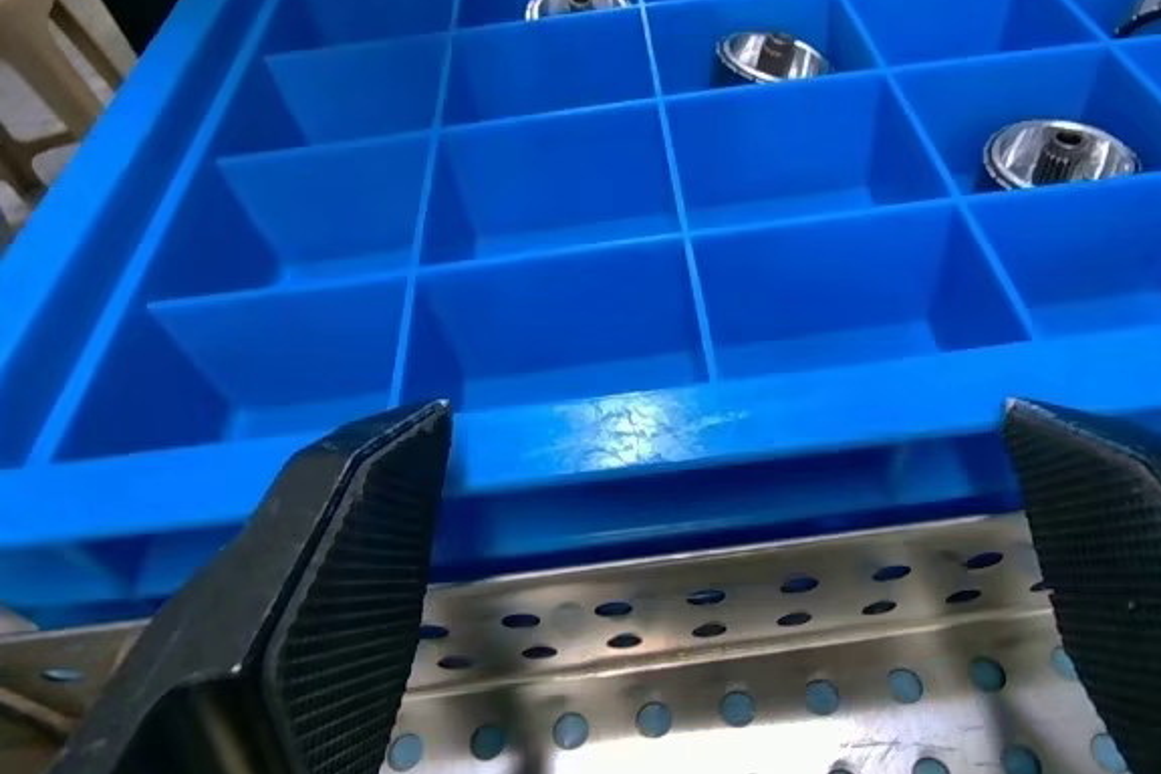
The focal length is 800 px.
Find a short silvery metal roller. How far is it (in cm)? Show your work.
Location: (1033, 154)
Opposite edges: (984, 159), (1126, 143)
Size in pixels = sqrt((1126 - 984)**2 + (159 - 143)**2) = 143 px
Actual size ~ 3.2 cm
Depth = focal length * actual size / size in pixels = 800 * 3.2 / 143 = 17.9 cm
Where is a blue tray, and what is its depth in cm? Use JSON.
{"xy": [319, 224], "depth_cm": 20.5}
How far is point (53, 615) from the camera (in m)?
0.114
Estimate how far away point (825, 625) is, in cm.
13.8
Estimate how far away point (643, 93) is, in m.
0.237
